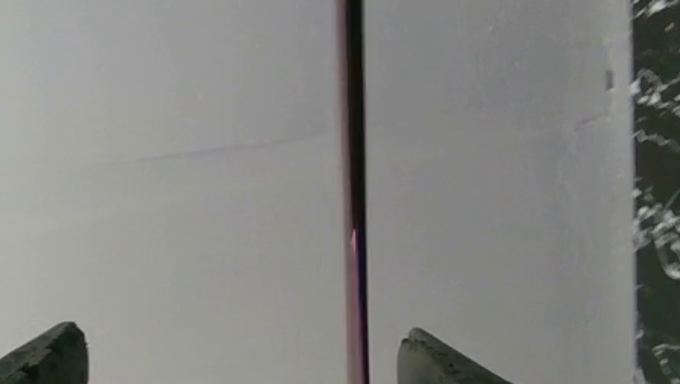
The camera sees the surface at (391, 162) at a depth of 0.573 m.
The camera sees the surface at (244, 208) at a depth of 0.566 m.
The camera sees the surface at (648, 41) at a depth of 0.518 m.
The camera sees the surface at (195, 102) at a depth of 0.543 m.
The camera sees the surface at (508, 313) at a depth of 0.614 m.
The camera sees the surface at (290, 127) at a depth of 0.556 m.
